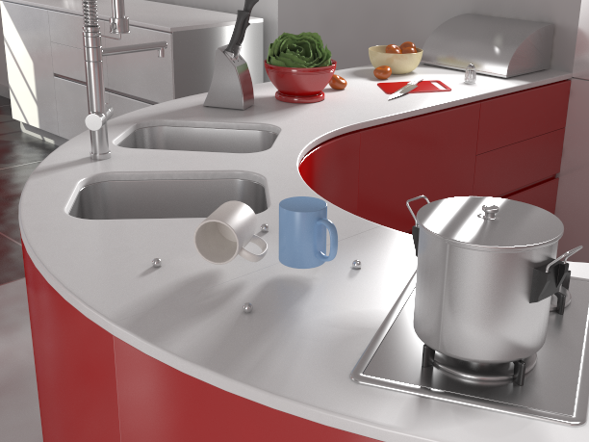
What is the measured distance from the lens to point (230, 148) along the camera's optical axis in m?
2.45

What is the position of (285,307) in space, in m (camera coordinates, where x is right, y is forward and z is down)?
(-0.01, 1.32, 0.13)

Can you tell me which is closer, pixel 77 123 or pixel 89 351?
pixel 89 351

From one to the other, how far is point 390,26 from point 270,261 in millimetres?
2553

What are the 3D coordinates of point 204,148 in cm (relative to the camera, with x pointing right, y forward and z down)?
(-26, 246, -21)

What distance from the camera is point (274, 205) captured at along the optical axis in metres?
1.76

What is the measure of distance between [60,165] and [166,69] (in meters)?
2.39

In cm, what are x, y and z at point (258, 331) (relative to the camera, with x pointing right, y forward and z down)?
(-5, 124, 16)

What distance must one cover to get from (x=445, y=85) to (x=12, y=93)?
359 cm

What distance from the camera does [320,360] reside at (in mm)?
1165

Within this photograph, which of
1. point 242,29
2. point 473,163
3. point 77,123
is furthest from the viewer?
point 77,123

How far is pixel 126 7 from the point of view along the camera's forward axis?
498cm

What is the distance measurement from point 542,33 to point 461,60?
1.03ft

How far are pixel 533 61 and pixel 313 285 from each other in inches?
83.0

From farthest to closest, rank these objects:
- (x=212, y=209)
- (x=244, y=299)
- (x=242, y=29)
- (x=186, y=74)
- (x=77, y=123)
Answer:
(x=77, y=123)
(x=186, y=74)
(x=242, y=29)
(x=212, y=209)
(x=244, y=299)

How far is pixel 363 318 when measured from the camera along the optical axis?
1.29m

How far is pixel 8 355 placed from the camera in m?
2.94

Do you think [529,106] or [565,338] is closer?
[565,338]

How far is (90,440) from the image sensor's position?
1.43 m

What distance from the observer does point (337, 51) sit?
408cm

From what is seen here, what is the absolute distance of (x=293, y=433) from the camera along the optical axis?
1085 mm

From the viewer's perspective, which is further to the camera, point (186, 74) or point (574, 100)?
point (186, 74)

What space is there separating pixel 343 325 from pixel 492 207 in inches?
11.9
